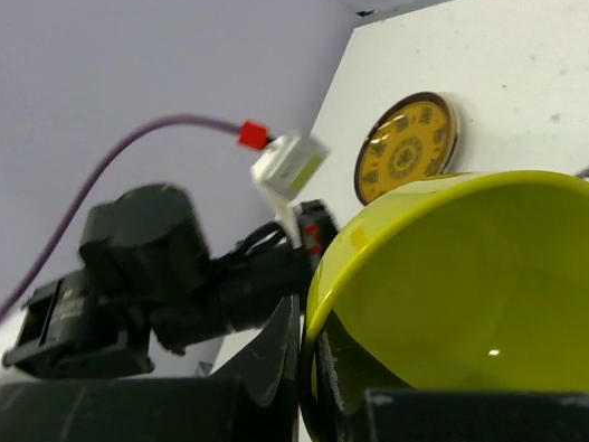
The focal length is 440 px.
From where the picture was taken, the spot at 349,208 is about 62 centimetres away.
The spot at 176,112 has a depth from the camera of 74 centimetres.
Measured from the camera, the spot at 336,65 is 84 centimetres away.
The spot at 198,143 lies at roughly 77 centimetres from the camera.
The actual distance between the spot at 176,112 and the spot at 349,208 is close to 34 centimetres.
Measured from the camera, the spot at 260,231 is 31 centimetres away.
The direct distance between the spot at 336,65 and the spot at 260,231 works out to 62 centimetres.
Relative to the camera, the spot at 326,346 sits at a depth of 10 centimetres.
